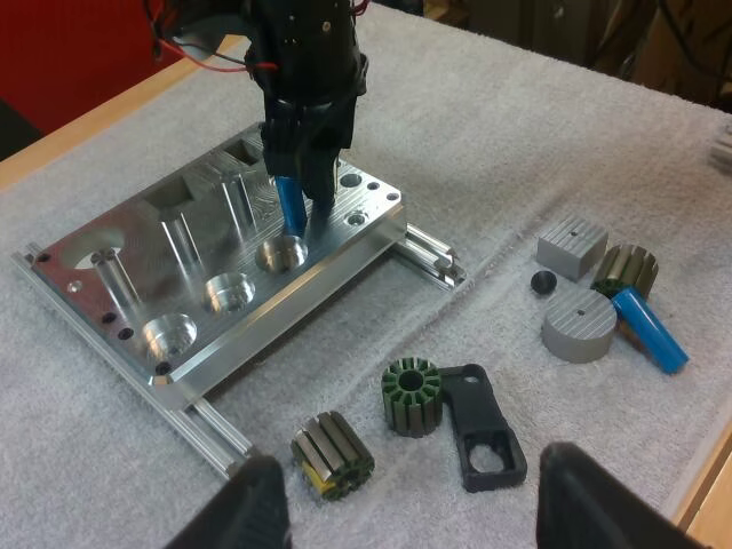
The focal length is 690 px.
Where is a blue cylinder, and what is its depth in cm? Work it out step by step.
Location: (631, 308)
Opposite edges: (620, 293), (680, 369)
Apparent span = √((680 - 620)² + (369 - 293)²) = 97 px
Physical span ≈ 6.3 cm
Depth = focal length · physical span / apparent span = 690 · 6.3 / 97 = 44.8 cm
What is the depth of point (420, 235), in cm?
55.8
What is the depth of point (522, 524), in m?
0.415
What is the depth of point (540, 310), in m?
0.526
